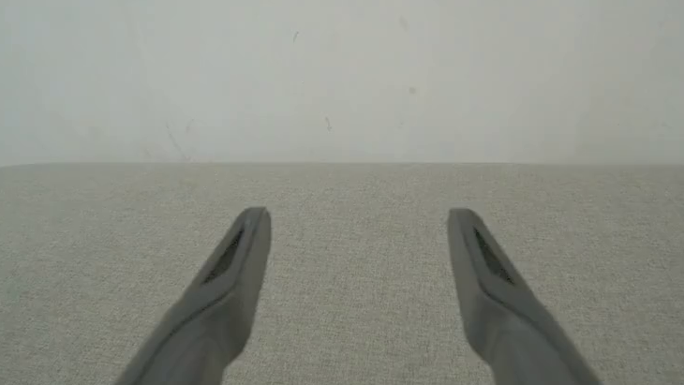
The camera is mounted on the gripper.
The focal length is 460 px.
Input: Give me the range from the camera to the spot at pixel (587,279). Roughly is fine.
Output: 12 inches
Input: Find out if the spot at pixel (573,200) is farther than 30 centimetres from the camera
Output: yep
